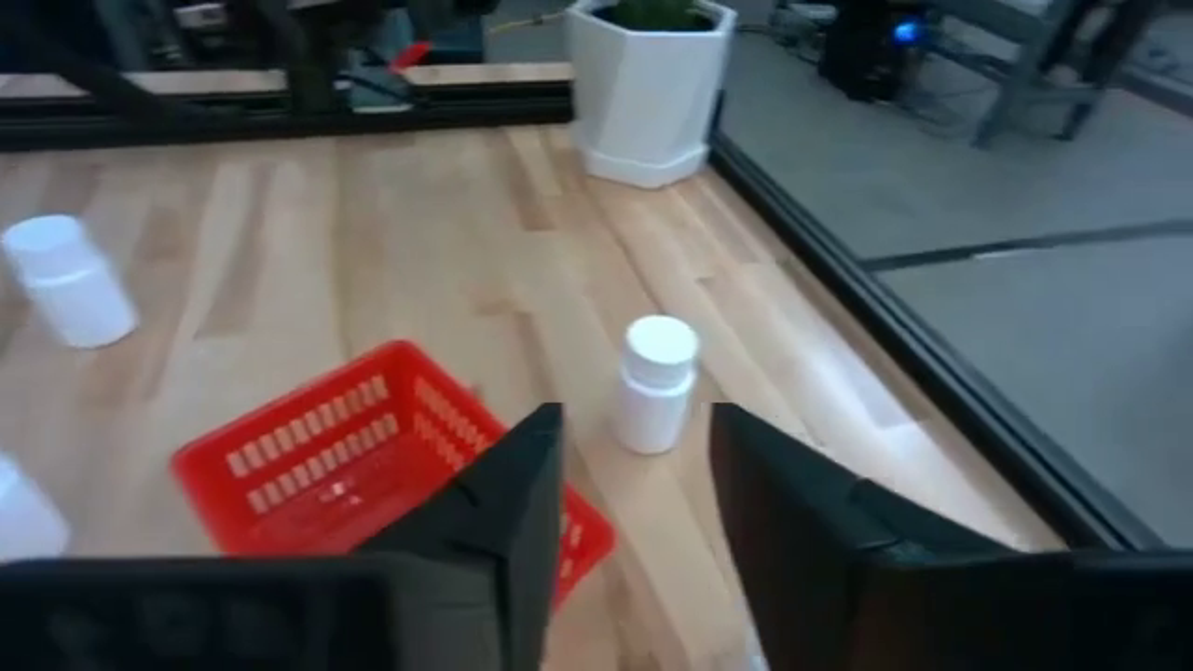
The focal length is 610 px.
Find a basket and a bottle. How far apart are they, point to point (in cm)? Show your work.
Basket: pixel (383, 427), depth ≈ 31.5 cm
Bottle: pixel (660, 338), depth ≈ 30.4 cm
Gap across the image ≈ 15.0 cm
Depth gap = 31.5 - 30.4 = 1.1 cm
Total distance = sqrt(gap across the image^2 + depth gap^2) = sqrt(15.0^2 + 1.1^2) = 15.0 cm
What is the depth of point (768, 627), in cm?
8.3
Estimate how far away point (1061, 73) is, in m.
3.217
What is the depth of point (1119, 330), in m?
1.922
